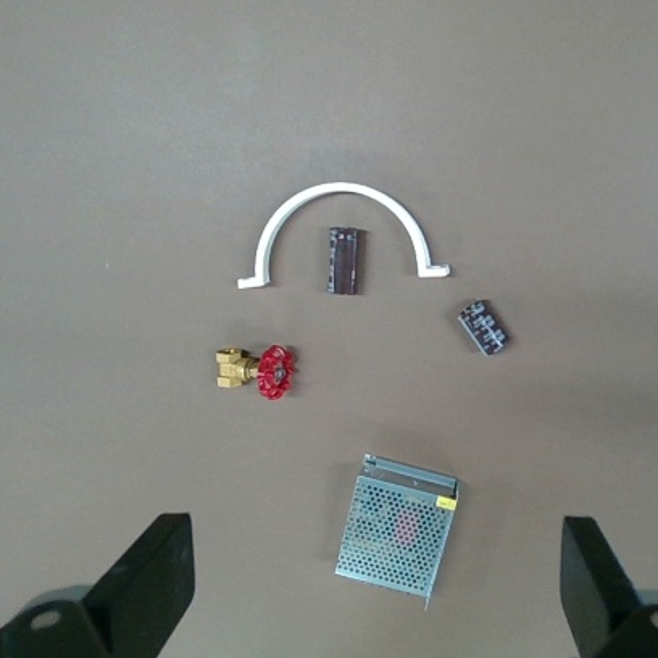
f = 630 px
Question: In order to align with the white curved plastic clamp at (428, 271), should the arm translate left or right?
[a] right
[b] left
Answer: [a] right

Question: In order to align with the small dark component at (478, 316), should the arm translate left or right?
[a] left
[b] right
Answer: [b] right

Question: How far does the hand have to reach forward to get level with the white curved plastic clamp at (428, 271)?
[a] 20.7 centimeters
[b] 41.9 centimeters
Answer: [b] 41.9 centimeters

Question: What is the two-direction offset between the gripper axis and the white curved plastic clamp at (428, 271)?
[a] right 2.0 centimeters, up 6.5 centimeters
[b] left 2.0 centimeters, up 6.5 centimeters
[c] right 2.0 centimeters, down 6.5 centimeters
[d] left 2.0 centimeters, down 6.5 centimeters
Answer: [a] right 2.0 centimeters, up 6.5 centimeters

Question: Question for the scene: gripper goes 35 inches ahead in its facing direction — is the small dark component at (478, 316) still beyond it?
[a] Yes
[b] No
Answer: [b] No

